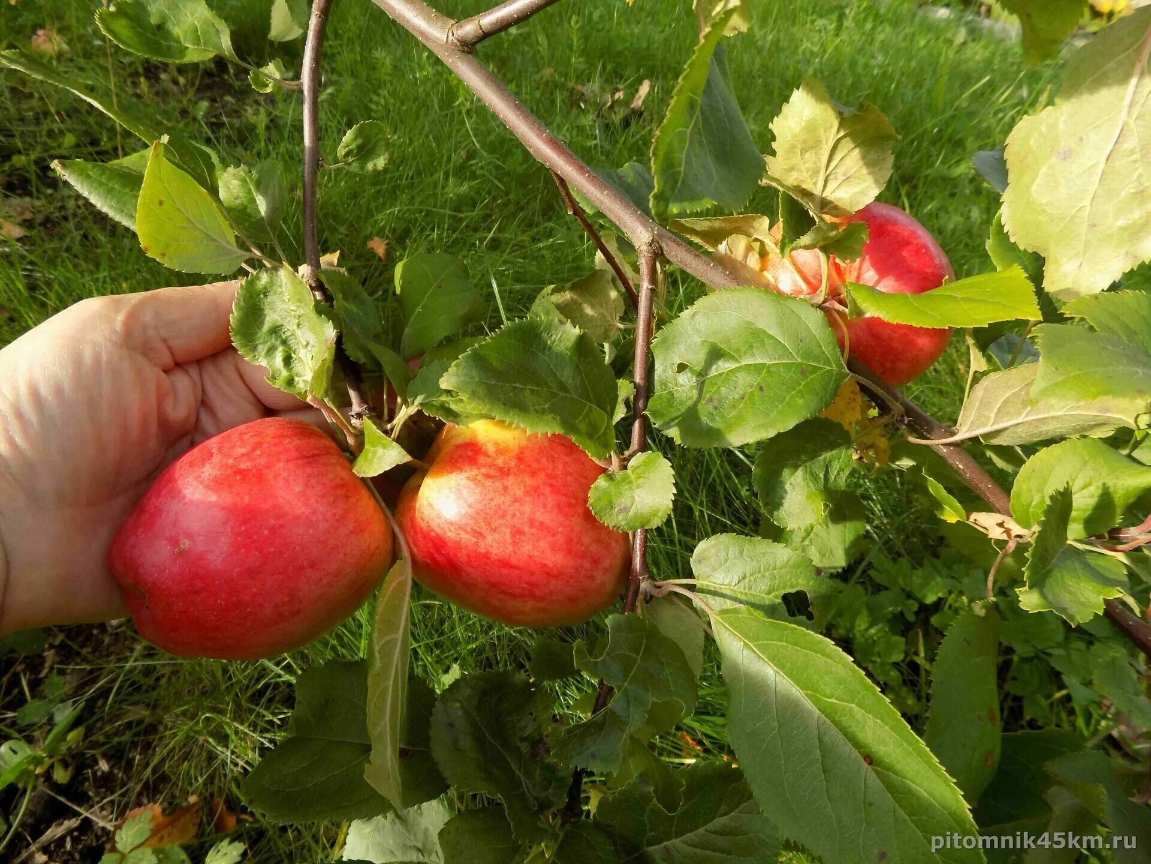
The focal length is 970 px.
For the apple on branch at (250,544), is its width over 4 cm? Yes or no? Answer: Yes
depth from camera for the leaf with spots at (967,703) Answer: 29.2 cm
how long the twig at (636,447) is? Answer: 16.5 cm
